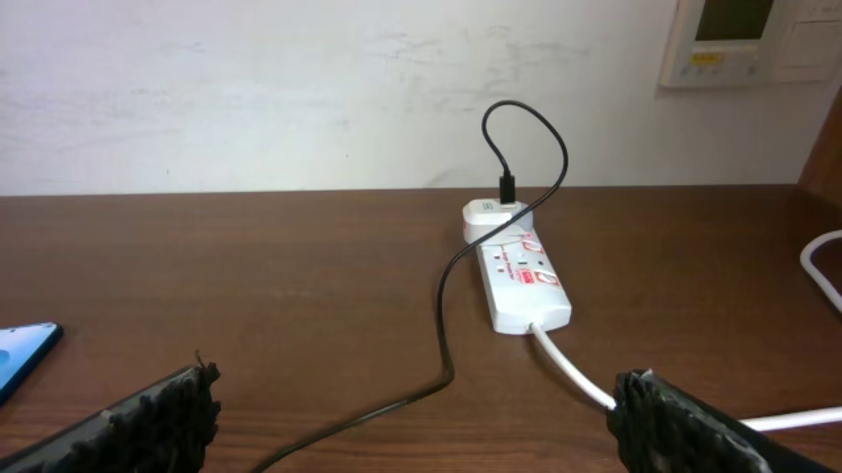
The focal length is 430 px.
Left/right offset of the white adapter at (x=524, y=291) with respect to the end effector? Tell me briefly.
9.1 centimetres to the right, more or less.
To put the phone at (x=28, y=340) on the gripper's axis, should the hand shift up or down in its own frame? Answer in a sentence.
For pointing at the phone at (x=28, y=340), the required vertical shift in the end effector's frame is down.
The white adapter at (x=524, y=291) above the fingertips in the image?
Yes.
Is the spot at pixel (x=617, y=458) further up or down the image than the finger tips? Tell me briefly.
In the image, the spot at pixel (x=617, y=458) appears further down.
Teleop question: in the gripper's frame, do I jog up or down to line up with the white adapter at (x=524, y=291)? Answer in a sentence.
In the end effector's frame, the vertical direction toward the white adapter at (x=524, y=291) is down.
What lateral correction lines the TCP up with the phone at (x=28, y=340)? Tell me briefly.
Roughly 32.1 centimetres to the left for the phone at (x=28, y=340).
